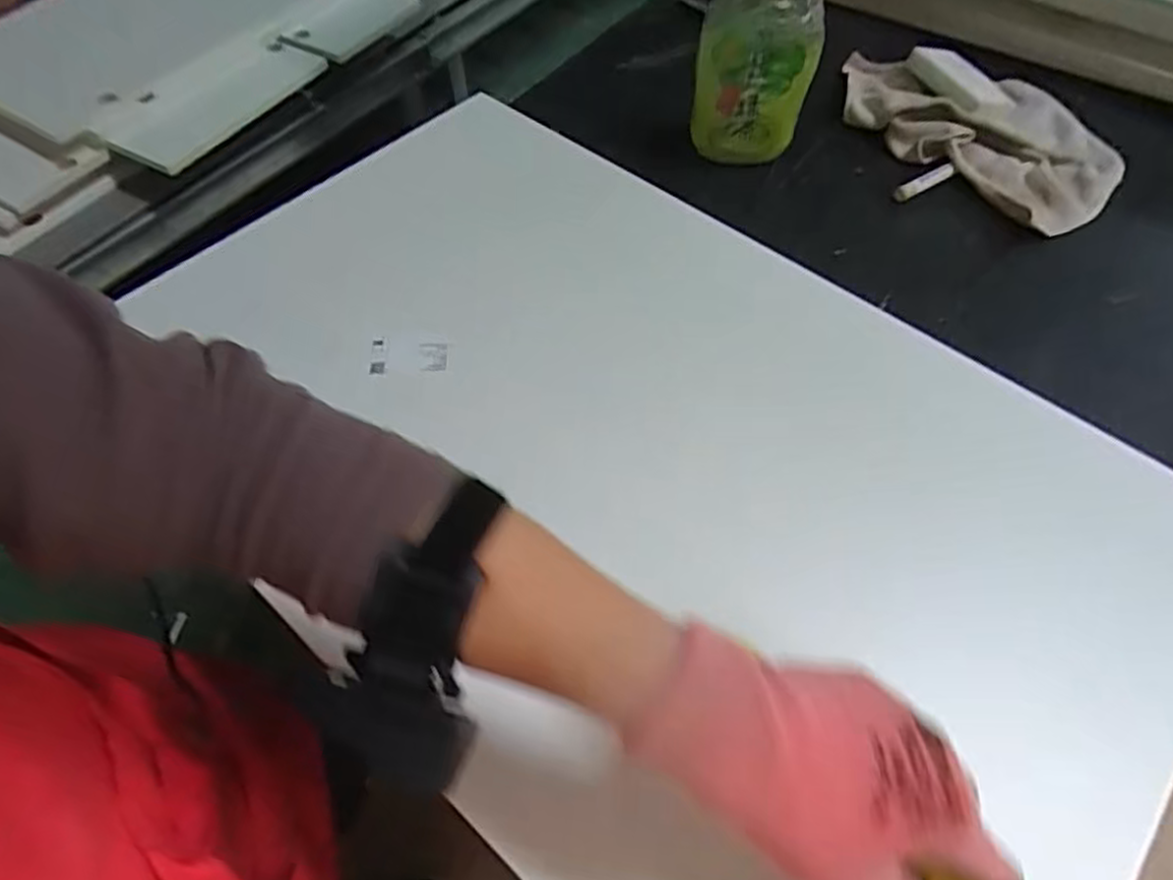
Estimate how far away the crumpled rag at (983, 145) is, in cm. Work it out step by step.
Edge pixels: (845, 62), (1109, 200)
Real span ≈ 28.8 cm
Span in the image = sqrt((1109 - 845)^2 + (200 - 62)^2) = 298 px
Focal length ≈ 730 px
Distance from the camera = focal length * real span / span in the image = 730 * 28.8 / 298 = 70.6 cm
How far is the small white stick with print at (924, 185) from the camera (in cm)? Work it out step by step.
Edge pixels: (893, 198), (954, 168)
Real span ≈ 6.3 cm
Span in the image = sqrt((954 - 893)^2 + (198 - 168)^2) = 68 px
Distance from the camera = focal length * real span / span in the image = 730 * 6.3 / 68 = 67.6 cm
